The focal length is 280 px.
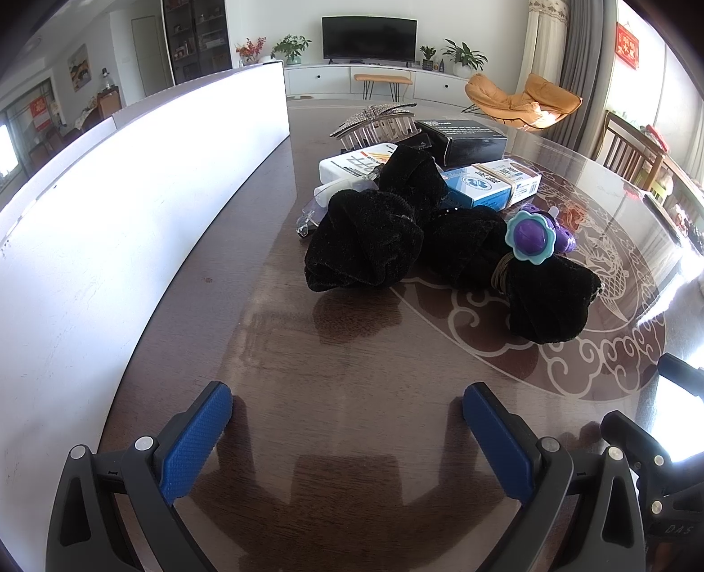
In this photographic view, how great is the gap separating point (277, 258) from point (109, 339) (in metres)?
0.110

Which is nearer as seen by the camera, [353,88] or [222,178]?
[222,178]

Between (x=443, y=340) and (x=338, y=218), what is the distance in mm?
75

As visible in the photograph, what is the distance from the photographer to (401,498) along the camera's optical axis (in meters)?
0.083

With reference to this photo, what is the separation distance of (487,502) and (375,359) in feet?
0.276

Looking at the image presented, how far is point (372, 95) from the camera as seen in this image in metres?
2.161

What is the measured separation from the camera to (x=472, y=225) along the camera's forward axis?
0.441ft

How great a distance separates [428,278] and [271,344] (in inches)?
3.62

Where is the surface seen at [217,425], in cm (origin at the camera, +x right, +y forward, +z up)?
(-5.1, 8.6, -5.2)

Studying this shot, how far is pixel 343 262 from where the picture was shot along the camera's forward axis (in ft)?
0.375

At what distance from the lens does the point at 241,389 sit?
111 millimetres

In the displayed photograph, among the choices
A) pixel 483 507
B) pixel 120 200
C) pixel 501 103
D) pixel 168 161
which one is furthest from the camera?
pixel 501 103

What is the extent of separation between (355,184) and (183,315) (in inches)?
5.31

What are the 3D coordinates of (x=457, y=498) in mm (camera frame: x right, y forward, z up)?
(43, 81, -84)

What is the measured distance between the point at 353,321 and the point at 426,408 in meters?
0.054

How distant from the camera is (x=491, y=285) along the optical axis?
0.142m

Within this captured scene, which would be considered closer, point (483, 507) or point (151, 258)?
point (483, 507)

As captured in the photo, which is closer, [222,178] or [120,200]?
[120,200]

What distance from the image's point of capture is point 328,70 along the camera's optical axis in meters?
2.027

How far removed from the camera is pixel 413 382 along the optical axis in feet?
0.376

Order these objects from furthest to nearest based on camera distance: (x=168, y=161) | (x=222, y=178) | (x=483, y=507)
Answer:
(x=222, y=178)
(x=168, y=161)
(x=483, y=507)

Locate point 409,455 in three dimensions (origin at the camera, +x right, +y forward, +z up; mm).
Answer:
(24, 94, -67)

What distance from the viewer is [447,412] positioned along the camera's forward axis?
106 mm
